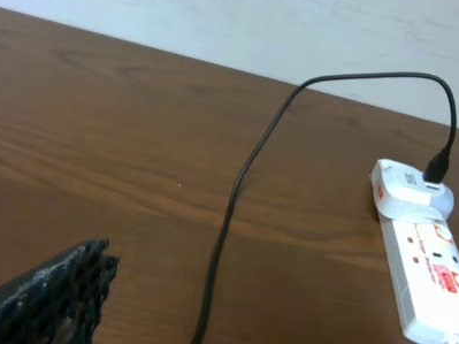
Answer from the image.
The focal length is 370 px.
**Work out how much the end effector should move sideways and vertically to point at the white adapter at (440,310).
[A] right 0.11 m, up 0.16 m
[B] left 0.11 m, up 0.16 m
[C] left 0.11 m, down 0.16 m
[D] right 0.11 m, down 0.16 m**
[D]

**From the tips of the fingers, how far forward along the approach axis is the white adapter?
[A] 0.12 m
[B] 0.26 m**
[A]

